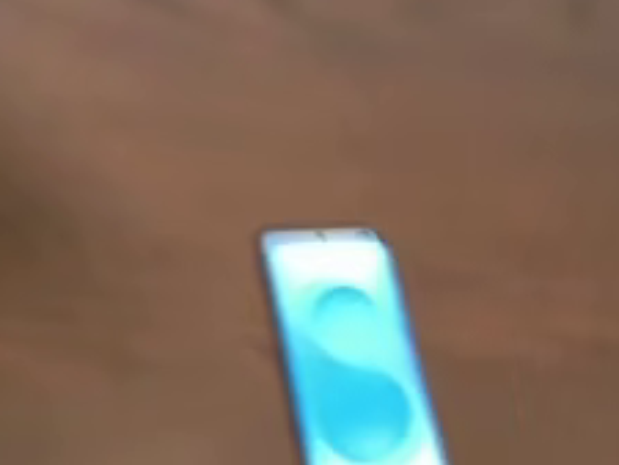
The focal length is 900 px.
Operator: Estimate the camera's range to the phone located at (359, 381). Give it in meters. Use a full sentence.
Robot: In this image, the depth of the phone located at (359, 381) is roughly 0.479 meters.
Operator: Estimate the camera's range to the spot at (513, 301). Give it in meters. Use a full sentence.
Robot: Seen from the camera, the spot at (513, 301) lies at a depth of 0.552 meters.
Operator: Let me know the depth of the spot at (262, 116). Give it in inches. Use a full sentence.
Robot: The spot at (262, 116) has a depth from the camera of 21.3 inches.
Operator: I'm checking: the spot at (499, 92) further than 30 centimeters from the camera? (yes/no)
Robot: yes
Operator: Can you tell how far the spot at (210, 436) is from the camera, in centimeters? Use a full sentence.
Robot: Seen from the camera, the spot at (210, 436) lies at a depth of 44.0 centimeters.
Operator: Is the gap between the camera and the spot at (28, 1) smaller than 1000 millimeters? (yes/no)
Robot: yes
